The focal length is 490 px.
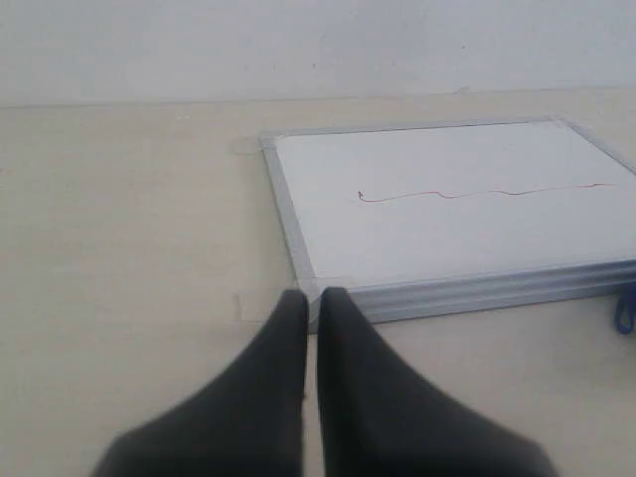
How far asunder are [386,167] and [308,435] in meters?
0.305

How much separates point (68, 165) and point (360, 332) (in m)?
0.495

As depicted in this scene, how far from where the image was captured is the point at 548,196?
46.3 cm

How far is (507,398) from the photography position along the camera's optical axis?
0.296m

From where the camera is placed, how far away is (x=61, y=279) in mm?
377

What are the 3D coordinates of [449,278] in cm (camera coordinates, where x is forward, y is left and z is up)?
(34.5, -9.4, -4.4)

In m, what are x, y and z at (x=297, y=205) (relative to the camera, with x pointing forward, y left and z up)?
(0.444, 0.017, 0.010)

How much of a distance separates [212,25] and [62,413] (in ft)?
1.537

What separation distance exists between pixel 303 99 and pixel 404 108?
0.455 ft

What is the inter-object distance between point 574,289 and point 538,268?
0.036m

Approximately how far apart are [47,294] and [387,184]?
30.2 centimetres

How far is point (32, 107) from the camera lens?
0.611 m

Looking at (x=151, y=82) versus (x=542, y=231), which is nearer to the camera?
(x=542, y=231)

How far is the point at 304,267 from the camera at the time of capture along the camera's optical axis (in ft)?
1.212

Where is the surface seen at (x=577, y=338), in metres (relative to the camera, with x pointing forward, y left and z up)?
(0.339, -0.179, -0.084)

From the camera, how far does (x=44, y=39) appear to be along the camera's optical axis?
576mm

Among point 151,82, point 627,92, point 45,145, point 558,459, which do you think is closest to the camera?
point 558,459

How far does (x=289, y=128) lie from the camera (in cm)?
59.1

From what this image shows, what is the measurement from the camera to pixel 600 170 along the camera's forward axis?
1.664 ft

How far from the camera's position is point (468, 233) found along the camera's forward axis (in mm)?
414

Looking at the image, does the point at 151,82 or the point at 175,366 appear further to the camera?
the point at 151,82

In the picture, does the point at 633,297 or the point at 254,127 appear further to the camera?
the point at 254,127

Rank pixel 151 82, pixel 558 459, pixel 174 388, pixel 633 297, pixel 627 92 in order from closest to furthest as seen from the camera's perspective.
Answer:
pixel 558 459, pixel 174 388, pixel 633 297, pixel 151 82, pixel 627 92
